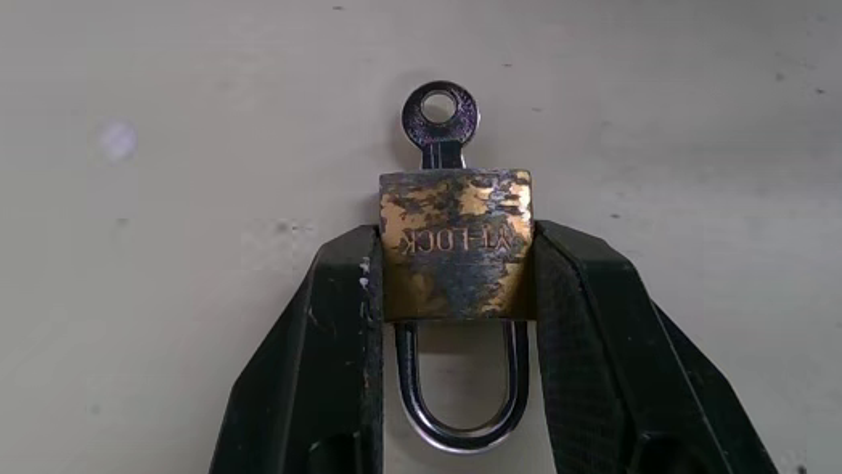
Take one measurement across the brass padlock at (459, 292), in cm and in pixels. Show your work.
True size ≈ 6.0 cm
Edges: (450, 82), (466, 452)
Apparent size = √((466 - 450)² + (452 - 82)²) = 370 px
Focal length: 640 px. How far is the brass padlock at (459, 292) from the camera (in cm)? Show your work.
Depth = focal length × true size / apparent size = 640 × 6.0 / 370 = 10.4 cm
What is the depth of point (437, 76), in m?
0.11
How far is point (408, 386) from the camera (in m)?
0.10
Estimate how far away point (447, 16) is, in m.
0.12
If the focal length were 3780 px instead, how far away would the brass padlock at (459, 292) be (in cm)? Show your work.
Depth = focal length × true size / apparent size = 3780 × 6.0 / 370 = 61.3 cm
